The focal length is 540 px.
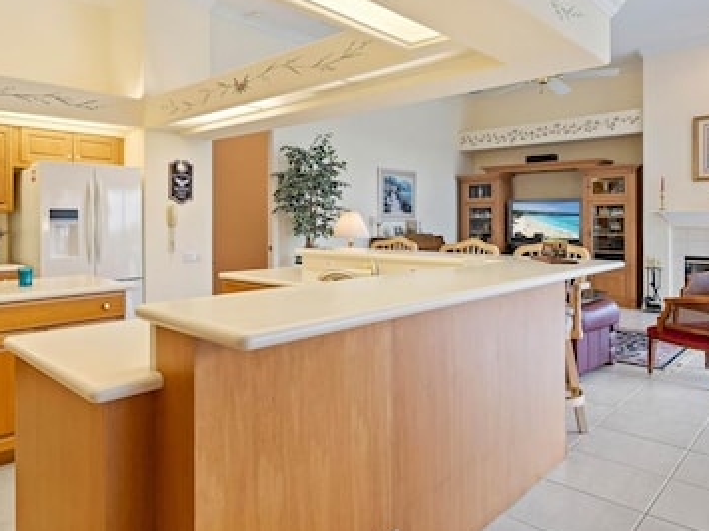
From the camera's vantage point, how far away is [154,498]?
1.35 m

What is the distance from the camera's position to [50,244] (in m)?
3.94

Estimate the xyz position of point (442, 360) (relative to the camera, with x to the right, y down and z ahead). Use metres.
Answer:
(0.30, 0.34, 2.05)

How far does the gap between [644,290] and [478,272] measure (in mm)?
6399

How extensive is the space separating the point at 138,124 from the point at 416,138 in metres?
5.20

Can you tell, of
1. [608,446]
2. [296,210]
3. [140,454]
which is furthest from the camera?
[296,210]

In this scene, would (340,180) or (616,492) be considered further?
(340,180)

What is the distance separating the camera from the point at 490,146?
9.61 metres

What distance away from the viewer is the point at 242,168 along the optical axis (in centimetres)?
644

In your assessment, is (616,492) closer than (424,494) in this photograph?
No

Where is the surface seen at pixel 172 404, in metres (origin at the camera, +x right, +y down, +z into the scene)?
(-0.45, 0.34, 1.29)

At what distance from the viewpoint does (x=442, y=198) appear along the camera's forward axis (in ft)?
31.3

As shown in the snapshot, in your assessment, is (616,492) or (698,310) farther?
(698,310)

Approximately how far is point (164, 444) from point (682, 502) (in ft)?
8.01

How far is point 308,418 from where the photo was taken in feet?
4.95

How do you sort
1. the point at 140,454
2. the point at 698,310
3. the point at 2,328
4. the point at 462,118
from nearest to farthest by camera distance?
the point at 140,454 < the point at 2,328 < the point at 698,310 < the point at 462,118

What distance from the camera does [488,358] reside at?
2354mm

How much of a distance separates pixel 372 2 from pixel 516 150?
8339 millimetres

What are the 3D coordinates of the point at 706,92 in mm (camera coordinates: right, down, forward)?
(4335, -2213, 7399)

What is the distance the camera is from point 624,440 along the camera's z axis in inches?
134

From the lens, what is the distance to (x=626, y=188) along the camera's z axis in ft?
27.0

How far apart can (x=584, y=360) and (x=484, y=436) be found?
2.58 metres

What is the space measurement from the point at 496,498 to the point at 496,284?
0.99 metres
